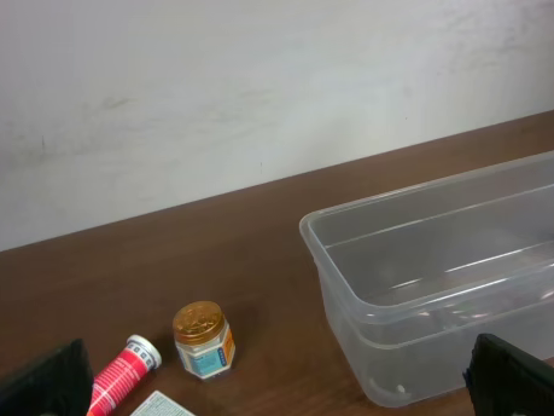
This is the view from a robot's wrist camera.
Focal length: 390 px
Sideways direction for the red tube to reach alignment with the gripper, in image terms: right.
The jar is out of line with the gripper, and to fix that it must be moved in the image to the right.
